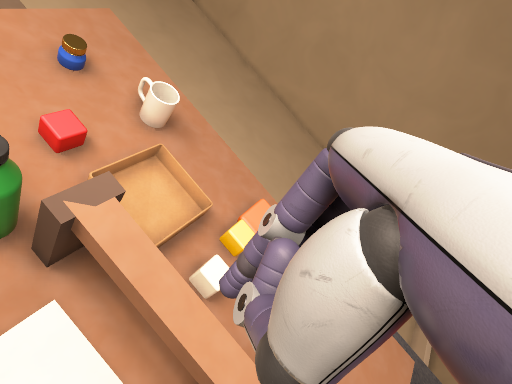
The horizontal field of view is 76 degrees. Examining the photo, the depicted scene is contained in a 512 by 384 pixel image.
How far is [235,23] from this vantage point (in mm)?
2647

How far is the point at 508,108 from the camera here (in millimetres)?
1945

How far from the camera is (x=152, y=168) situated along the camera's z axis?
2.379 ft

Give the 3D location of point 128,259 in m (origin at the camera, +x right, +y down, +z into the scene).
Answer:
(-0.171, 0.090, 0.438)

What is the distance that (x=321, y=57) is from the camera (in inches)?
94.43

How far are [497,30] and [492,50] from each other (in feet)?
0.338

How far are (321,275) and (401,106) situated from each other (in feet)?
8.065

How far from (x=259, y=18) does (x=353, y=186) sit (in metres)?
2.767

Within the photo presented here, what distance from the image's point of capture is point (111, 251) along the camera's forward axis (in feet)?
1.413

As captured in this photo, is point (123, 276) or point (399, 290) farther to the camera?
point (123, 276)

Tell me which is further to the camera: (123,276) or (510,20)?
(510,20)

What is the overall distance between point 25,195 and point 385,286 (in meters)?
0.642

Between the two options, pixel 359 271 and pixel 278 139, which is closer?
pixel 359 271

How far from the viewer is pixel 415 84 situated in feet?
7.053

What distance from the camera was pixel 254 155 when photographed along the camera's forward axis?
2.167 metres

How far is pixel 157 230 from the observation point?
0.655 m

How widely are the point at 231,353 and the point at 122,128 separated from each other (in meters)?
0.541

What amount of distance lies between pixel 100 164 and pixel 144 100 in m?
0.192

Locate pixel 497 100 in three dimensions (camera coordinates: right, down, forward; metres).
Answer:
(1.445, -0.548, 1.956)

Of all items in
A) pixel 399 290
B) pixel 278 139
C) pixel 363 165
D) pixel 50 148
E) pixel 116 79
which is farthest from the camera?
pixel 278 139

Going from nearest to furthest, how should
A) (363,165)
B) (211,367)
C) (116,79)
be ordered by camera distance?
1. (363,165)
2. (211,367)
3. (116,79)

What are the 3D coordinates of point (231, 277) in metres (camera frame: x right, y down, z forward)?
(-0.013, 0.045, 0.171)

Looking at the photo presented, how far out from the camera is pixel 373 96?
2.320 metres
